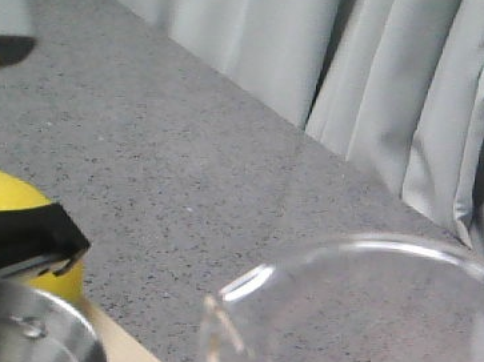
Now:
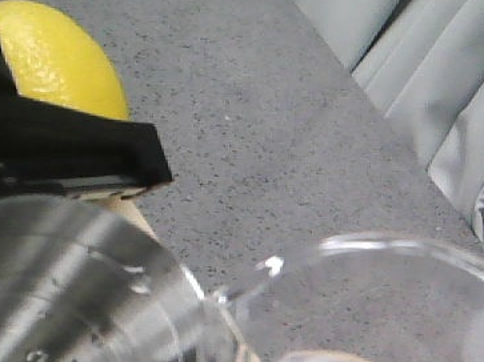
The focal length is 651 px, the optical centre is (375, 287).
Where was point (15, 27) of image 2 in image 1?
out of view
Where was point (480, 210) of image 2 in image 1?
[460, 219]
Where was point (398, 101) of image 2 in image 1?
[353, 142]
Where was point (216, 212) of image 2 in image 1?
[196, 300]
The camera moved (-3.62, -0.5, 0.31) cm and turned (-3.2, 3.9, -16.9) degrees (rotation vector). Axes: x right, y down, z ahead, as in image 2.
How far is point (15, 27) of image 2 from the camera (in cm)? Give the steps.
In image 1: out of view, so can't triangulate
Depth ≈ 25.5 cm
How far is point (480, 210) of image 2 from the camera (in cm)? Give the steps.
In image 1: (460, 219)
Lens distortion: small
Without the rotation = (460, 219) rotated by (3.2, -3.9, 16.9) degrees = (438, 204)
Disparity in x = 438 - 480 = -42 px
Pixels from centre = 438 - 375 = 63 px
Depth = (focal length * move right - pixels from centre * move ahead) / disparity = (651 * (-3.62) - 63 * 0.31) / (-42) = (-2356.62 - 19.53) / (-42) = -2376.15 / (-42) = 56.6 cm
